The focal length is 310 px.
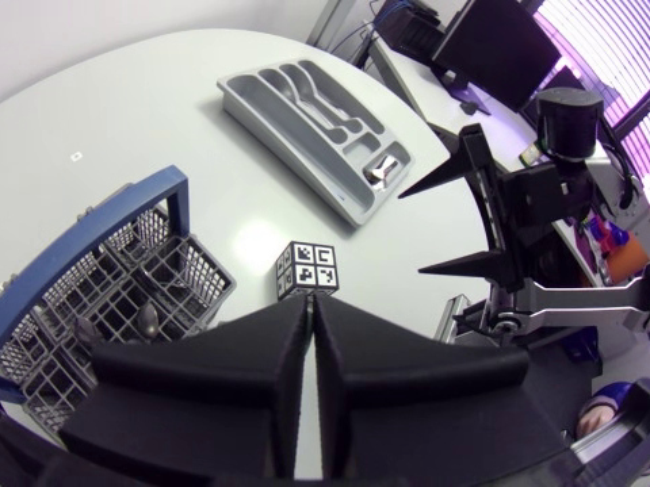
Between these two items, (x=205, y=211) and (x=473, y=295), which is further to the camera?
(x=473, y=295)

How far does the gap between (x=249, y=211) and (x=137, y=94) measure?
32.6 cm

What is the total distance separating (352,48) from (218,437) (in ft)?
5.446

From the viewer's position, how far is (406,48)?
1114 mm

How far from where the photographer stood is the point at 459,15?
2.664ft

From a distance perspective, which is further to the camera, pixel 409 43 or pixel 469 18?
pixel 409 43

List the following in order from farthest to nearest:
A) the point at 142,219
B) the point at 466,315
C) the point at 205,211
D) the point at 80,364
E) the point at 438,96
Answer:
the point at 438,96, the point at 466,315, the point at 205,211, the point at 142,219, the point at 80,364

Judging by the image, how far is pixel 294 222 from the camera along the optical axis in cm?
46.8

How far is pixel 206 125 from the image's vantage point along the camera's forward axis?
0.479 m

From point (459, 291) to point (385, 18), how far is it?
1195 millimetres

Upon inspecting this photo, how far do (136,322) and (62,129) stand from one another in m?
0.398

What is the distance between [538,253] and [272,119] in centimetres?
190.5

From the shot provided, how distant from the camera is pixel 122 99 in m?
0.420

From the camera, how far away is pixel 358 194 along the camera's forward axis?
54.5 cm

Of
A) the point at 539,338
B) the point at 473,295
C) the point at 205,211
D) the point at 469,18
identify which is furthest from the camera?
the point at 539,338

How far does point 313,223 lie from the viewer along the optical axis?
0.483 m

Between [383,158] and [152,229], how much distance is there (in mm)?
517

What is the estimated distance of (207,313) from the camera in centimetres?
23.5

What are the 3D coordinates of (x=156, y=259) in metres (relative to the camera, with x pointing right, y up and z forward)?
(-0.145, -0.016, 0.236)

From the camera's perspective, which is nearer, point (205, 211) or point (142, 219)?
point (142, 219)

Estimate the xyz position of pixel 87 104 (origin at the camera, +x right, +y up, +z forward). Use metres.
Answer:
(-0.419, 0.238, 0.380)

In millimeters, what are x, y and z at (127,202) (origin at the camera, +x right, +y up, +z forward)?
(-114, 22, 150)

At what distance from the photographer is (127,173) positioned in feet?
1.224
